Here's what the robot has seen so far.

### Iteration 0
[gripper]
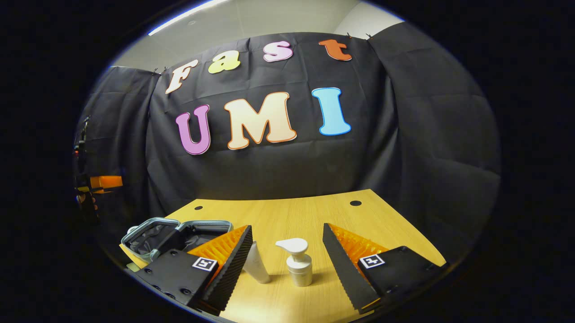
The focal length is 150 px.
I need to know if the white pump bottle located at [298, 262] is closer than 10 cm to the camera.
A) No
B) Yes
A)
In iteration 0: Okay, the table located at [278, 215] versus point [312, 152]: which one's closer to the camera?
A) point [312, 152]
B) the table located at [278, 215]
B)

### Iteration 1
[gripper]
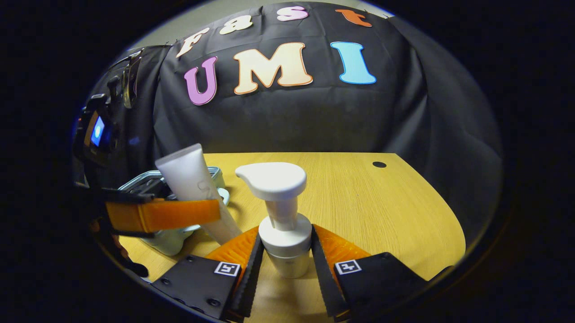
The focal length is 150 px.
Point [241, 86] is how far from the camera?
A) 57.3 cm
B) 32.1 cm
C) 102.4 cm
A)
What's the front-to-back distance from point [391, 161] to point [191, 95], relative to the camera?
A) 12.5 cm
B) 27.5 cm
A)
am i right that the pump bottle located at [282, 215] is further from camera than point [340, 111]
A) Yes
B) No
B)
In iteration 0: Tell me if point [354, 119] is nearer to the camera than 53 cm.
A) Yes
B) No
B)
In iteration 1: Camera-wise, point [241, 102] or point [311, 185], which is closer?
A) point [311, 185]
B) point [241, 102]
A)
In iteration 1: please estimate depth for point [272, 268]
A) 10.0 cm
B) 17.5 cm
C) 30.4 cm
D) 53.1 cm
B)
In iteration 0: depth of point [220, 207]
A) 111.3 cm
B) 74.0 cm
B)
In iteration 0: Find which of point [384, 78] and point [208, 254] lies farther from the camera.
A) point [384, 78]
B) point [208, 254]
A)
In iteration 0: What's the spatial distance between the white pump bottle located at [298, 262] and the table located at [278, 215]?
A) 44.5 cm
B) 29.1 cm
A)
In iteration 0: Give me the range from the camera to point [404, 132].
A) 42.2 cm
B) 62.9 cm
B)
